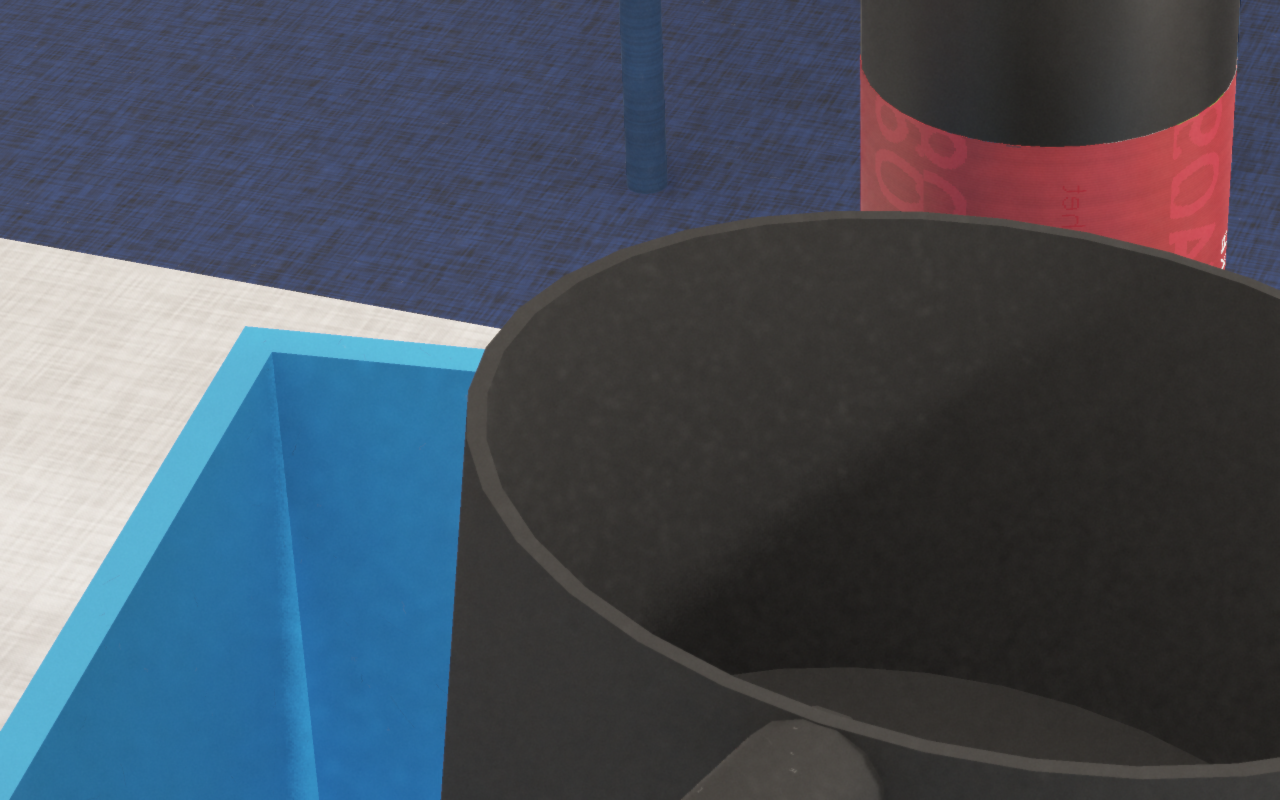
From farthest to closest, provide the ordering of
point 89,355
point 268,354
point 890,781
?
point 89,355 → point 268,354 → point 890,781

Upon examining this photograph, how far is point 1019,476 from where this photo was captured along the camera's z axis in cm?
66.7

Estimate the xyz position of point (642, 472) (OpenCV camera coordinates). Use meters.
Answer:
(0.000, 0.013, 0.645)

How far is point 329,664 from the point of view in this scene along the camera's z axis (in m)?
0.770

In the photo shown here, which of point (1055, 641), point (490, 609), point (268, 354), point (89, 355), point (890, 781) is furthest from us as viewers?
point (89, 355)

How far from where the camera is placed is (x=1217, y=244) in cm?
76.2

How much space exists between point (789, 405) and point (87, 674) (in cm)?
13.1

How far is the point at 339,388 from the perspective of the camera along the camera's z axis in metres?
0.731

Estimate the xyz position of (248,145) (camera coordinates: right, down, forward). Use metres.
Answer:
(-0.273, -0.177, 2.602)

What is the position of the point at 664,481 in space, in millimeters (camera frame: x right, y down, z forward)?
(4, 14, 650)

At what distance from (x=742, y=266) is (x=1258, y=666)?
0.382ft

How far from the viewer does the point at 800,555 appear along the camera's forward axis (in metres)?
0.672

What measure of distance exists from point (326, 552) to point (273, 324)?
22.2cm

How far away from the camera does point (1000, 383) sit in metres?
0.659

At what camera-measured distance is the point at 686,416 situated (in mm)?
646

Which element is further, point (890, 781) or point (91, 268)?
point (91, 268)

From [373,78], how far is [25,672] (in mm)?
1857

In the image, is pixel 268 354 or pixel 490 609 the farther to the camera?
pixel 268 354

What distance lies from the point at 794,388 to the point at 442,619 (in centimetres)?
13.1

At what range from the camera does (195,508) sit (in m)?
0.694

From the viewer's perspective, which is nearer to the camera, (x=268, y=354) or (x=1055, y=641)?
(x=1055, y=641)

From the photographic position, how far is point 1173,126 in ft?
2.400

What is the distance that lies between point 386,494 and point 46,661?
112 millimetres
